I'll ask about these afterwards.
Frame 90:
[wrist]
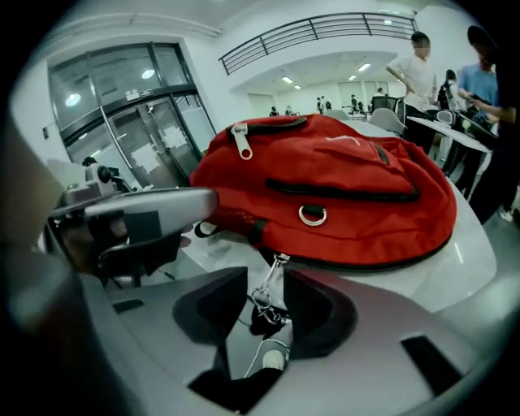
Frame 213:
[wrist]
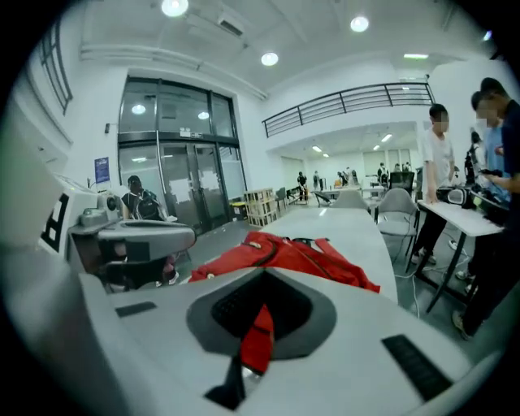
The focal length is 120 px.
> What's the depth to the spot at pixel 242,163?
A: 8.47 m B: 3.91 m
B
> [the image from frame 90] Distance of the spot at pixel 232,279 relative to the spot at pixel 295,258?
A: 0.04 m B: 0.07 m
B
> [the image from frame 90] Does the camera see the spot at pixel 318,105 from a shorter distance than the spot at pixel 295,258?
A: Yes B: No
B
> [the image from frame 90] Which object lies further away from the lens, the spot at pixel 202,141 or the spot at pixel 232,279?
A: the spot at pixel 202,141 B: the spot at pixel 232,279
A
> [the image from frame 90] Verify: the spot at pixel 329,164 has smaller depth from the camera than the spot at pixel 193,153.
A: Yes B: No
A
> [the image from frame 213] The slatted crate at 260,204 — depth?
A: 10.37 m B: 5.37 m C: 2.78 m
C
